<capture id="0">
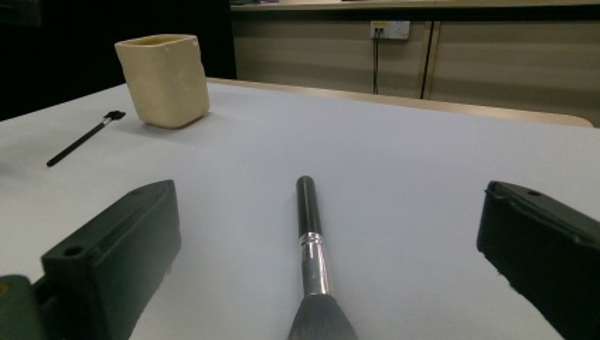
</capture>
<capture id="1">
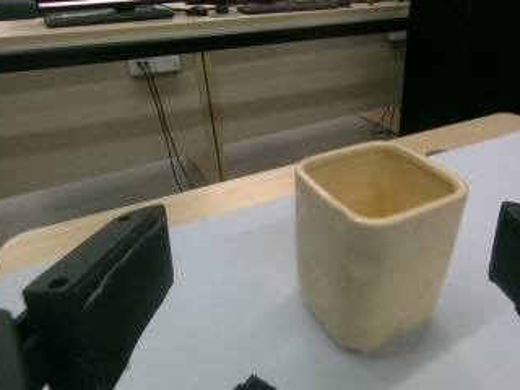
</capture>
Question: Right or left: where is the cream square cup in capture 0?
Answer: left

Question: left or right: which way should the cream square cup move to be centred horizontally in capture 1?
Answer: left

